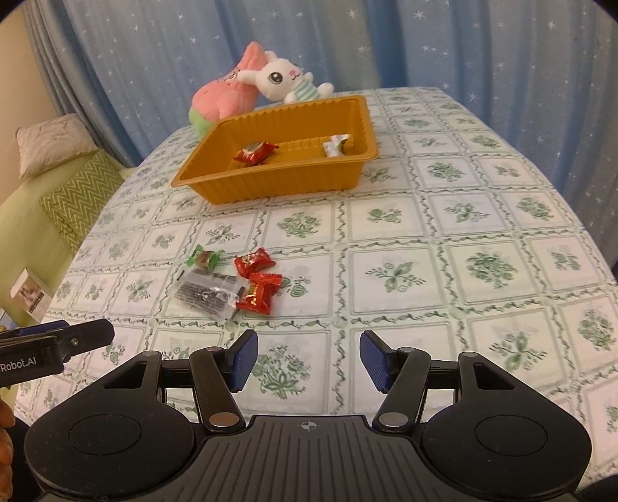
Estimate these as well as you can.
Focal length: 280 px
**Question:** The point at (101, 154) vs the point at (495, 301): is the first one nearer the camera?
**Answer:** no

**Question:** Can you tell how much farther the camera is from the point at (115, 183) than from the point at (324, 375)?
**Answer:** approximately 87.8 cm

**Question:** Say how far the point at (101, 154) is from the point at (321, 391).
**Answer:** approximately 148.4 cm

